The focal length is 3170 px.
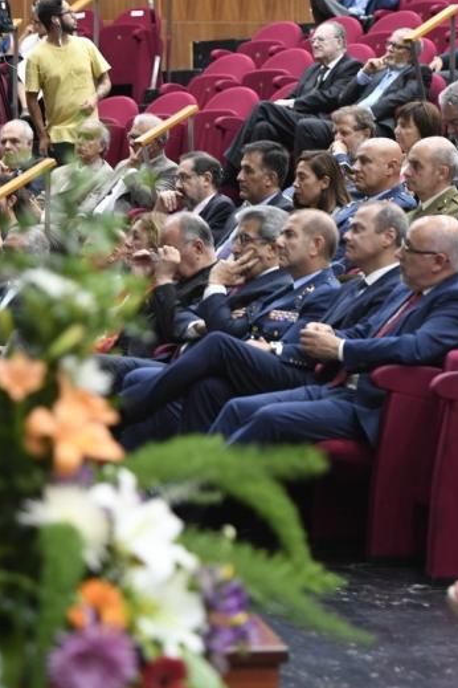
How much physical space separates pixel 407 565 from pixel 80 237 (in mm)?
4081

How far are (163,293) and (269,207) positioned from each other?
583 millimetres

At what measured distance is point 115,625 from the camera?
2.94m

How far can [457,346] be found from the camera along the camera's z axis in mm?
7365

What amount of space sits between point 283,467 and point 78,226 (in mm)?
388

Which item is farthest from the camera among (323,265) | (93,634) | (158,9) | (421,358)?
(158,9)

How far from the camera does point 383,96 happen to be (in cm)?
1269

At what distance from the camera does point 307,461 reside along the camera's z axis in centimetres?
319

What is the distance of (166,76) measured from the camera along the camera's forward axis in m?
19.1

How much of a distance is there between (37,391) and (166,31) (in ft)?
57.9

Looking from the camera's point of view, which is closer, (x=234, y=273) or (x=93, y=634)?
(x=93, y=634)

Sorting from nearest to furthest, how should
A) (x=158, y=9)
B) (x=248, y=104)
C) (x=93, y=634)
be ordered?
1. (x=93, y=634)
2. (x=248, y=104)
3. (x=158, y=9)

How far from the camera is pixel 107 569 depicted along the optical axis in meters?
3.08

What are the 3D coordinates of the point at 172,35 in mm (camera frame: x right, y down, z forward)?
(-365, -2000, 20581)

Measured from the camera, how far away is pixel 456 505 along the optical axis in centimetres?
720

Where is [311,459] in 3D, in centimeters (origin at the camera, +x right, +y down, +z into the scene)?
(8, 12, 318)

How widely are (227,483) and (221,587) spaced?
165 millimetres

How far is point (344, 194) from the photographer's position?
10.1 metres

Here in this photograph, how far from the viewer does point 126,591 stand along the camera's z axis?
121 inches

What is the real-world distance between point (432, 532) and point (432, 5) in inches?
372

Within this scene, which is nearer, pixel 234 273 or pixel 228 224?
pixel 234 273

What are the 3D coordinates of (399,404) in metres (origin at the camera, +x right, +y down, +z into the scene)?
(0.40, 0.14, 7.45)

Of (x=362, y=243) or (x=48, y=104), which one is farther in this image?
(x=48, y=104)
